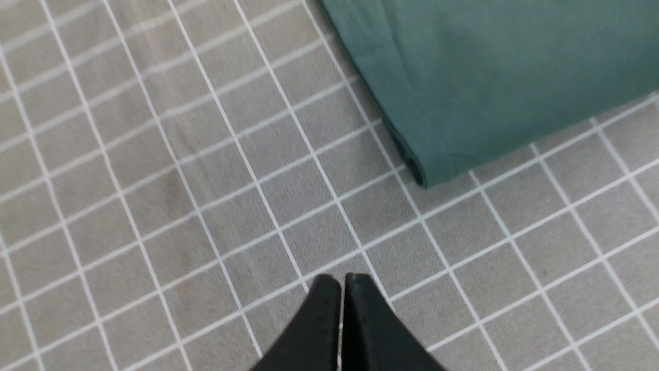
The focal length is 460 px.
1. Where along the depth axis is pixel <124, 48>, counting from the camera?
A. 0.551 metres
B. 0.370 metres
B.
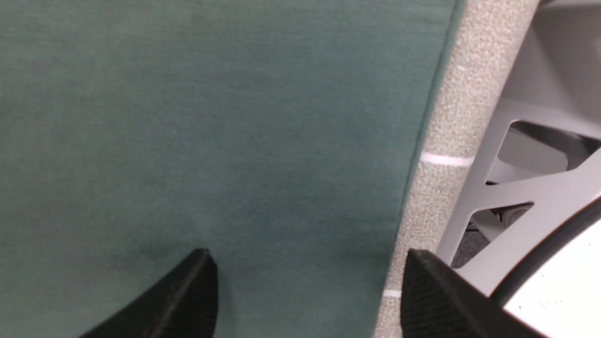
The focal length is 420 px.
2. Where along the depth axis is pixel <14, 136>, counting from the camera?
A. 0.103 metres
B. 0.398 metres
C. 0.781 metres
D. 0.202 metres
A.
